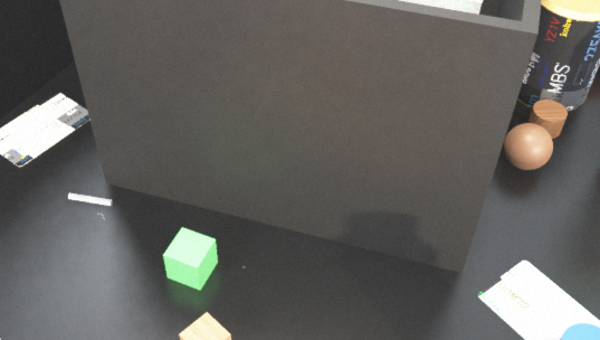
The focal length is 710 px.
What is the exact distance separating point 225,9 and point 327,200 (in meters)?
0.170

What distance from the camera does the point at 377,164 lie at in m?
0.491

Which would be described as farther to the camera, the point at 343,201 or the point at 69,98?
the point at 69,98

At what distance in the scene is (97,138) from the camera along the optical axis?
1.836ft

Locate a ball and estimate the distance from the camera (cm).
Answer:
(527, 147), 59.5 cm

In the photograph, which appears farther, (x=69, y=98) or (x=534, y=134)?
(x=69, y=98)

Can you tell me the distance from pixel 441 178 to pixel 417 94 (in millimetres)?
72

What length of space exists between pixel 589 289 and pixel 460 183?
0.146 meters

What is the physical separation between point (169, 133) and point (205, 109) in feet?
0.150

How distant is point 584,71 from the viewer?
63.6 centimetres

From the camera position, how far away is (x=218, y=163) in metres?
0.539

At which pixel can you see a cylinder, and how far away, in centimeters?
(549, 116), 63.8 centimeters

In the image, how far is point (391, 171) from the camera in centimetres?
49.1

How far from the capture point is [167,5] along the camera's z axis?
44.5cm

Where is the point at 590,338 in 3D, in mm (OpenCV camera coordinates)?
(151, 88, 379)

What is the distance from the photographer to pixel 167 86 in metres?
0.496

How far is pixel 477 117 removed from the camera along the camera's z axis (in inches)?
17.23

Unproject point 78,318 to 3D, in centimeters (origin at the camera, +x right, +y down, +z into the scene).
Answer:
(-15.9, 10.7, 51.0)
